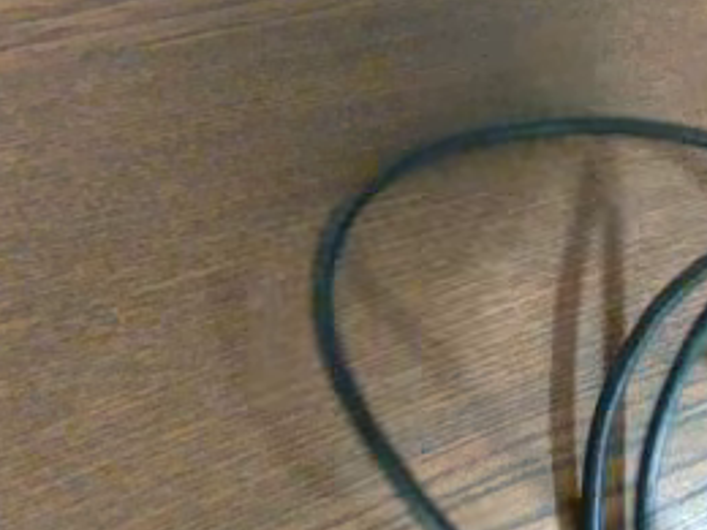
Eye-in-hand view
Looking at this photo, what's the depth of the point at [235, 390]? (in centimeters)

22.4 cm

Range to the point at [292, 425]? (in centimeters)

22.5 cm

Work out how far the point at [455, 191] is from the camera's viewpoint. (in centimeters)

25.5 cm

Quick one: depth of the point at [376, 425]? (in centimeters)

22.9 cm

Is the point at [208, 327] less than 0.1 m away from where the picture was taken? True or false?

false

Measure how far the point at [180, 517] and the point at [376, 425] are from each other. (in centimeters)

5.4 cm

